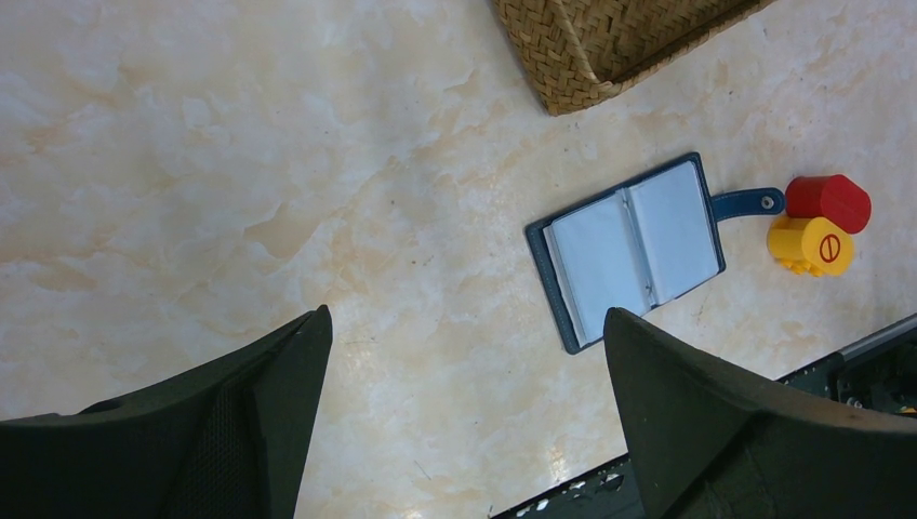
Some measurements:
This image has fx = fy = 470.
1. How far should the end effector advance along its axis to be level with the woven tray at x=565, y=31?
about 0.180 m
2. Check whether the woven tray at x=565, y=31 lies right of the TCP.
yes
